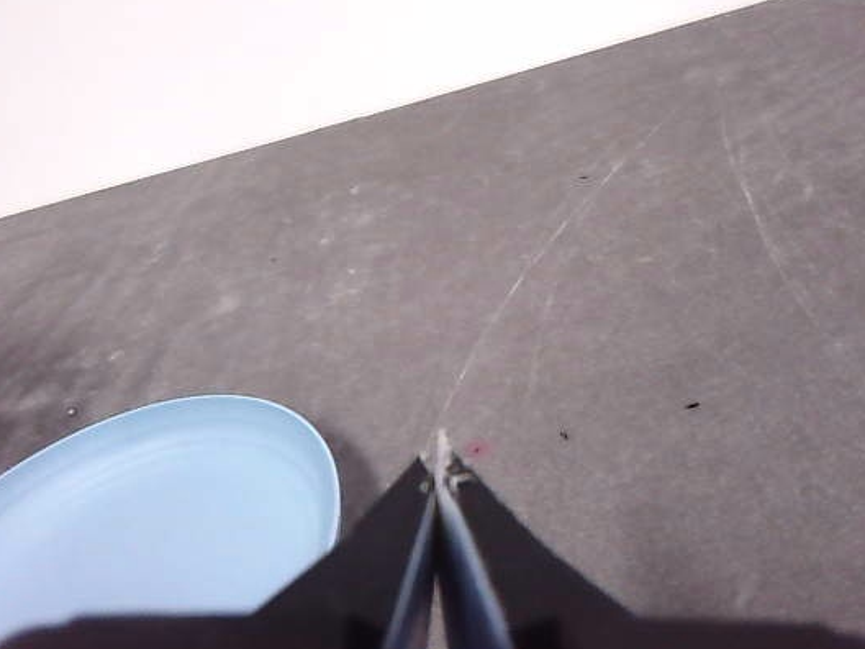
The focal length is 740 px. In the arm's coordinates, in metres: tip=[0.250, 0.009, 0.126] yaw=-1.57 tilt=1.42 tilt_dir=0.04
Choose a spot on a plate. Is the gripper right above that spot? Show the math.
Plate: pixel (172, 530)
Spot straight below the gripper: below the image
Error right in the image ~ -0.142 m
Error up in the image ~ 0.128 m
Image right, in the arm's axes = (cos(yaw), sin(yaw)) = (cos(-1.57), sin(-1.57)) = (0.001, -1.000)
Image up, in the arm's axes = (-sin(yaw), cos(yaw)) = (1.000, 0.001)
Move = error right * image right + error up * image up = -0.142 * (0.001, -1.000) + 0.128 * (1.000, 0.001) = (0.128, 0.142) m
Goal = tip + move = (0.250, 0.009) + (0.128, 0.142) = (0.378, 0.151) m
Length of the move = sqrt(0.128**2 + 0.142**2) = 0.191 m
Lined up (within 0.02 m)? 0.191 >= 0.02, so no
